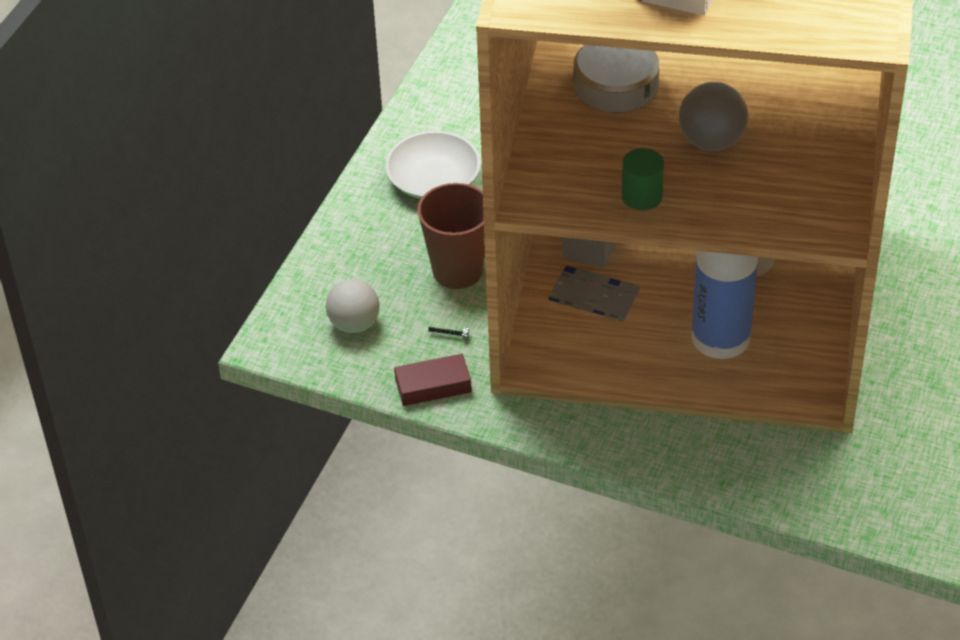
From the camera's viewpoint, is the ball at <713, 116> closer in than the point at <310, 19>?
Yep

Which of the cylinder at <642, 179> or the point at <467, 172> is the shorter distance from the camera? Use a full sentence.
For the cylinder at <642, 179> versus the point at <467, 172>, closer to the camera is the cylinder at <642, 179>.

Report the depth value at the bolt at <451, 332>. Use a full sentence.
In camera coordinates, the bolt at <451, 332> has a depth of 2.29 meters.

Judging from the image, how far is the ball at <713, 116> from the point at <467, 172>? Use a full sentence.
Between the ball at <713, 116> and the point at <467, 172>, the distance is 0.45 meters.

